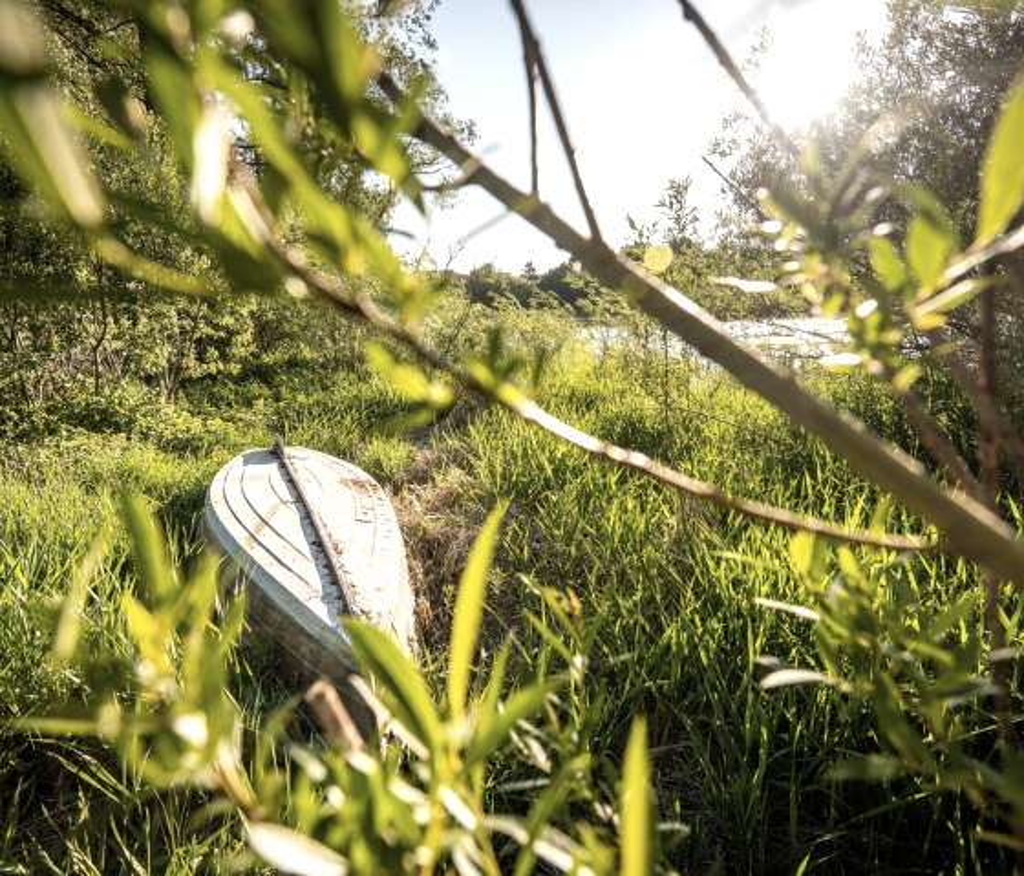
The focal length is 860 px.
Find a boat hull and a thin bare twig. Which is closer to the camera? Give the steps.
Boat hull: pixel (302, 562), depth ≈ 457.6 cm
Thin bare twig: pixel (533, 108), depth ≈ 64.0 cm
Compare the depths: 64.0 < 457.6
Closer: thin bare twig
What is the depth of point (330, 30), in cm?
42.2
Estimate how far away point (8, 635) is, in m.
3.404
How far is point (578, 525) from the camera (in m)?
5.206
